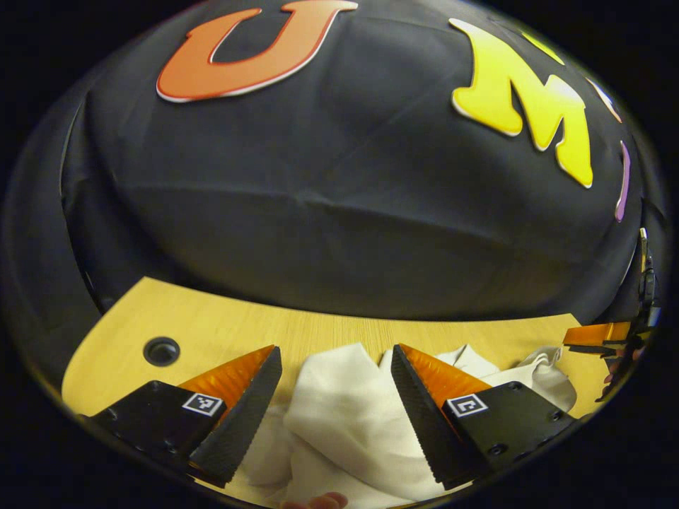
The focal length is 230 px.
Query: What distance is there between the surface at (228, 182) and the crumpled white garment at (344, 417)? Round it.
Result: 35 cm.
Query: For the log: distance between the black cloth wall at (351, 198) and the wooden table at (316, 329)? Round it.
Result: 21 cm.
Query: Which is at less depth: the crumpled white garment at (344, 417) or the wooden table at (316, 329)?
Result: The crumpled white garment.
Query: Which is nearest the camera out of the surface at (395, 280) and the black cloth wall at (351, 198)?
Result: The black cloth wall at (351, 198).
